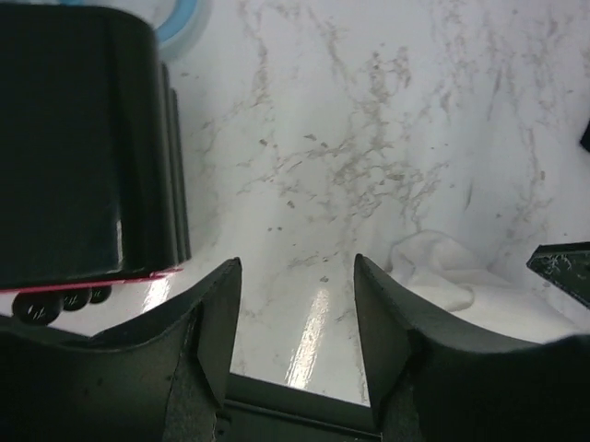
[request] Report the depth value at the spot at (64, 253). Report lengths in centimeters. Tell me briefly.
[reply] Along the camera's viewing axis, the spot at (64, 253) is 23.7 cm out.
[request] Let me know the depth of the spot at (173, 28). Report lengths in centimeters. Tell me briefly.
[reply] The camera sees the spot at (173, 28) at a depth of 40.2 cm.
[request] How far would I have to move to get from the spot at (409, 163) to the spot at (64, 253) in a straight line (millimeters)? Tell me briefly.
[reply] The real-world distance between the spot at (409, 163) and the spot at (64, 253) is approximately 412 mm.
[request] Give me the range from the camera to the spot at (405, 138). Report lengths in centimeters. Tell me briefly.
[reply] Along the camera's viewing axis, the spot at (405, 138) is 49.5 cm out.
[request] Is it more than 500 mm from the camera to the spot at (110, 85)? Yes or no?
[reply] No.
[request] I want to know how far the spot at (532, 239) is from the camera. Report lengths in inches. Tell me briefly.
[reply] The camera sees the spot at (532, 239) at a depth of 20.7 in.
